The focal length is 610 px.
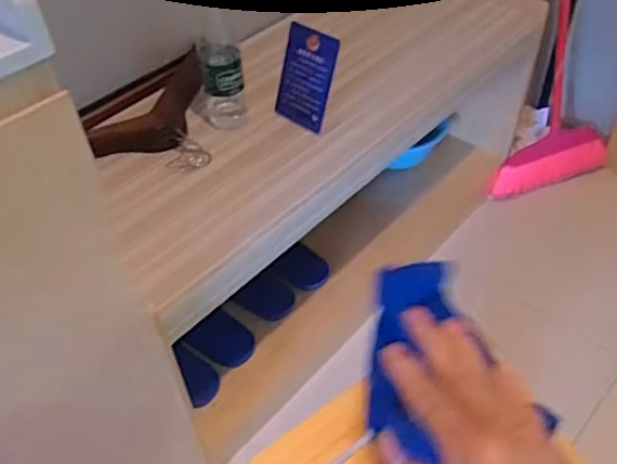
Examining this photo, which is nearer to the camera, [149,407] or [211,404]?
[149,407]

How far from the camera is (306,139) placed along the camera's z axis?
956mm

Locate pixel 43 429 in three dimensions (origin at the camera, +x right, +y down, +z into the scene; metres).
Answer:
(-0.278, 0.207, 0.641)

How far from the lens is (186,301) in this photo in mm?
766

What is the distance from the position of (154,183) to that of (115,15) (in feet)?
1.308

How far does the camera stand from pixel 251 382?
3.585 feet

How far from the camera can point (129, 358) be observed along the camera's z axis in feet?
2.340

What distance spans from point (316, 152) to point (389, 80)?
22.9 centimetres

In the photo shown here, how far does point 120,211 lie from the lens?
2.717 ft

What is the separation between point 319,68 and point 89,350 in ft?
1.724

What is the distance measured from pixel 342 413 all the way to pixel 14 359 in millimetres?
389

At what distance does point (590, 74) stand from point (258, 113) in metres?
0.927

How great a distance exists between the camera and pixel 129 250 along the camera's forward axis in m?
0.789

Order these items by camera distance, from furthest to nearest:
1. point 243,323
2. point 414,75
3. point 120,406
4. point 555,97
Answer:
point 555,97
point 243,323
point 414,75
point 120,406

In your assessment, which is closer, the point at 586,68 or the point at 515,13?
the point at 515,13

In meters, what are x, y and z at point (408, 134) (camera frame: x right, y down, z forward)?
(0.161, -0.155, 0.979)

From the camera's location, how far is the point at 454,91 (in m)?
1.044

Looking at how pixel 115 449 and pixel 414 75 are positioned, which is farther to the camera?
pixel 414 75

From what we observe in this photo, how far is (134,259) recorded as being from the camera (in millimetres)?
784

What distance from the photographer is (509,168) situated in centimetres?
146.8

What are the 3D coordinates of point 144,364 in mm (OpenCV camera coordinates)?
(-197, 159, 733)

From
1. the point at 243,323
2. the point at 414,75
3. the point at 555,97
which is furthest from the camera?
the point at 555,97

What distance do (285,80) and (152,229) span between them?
0.333 m
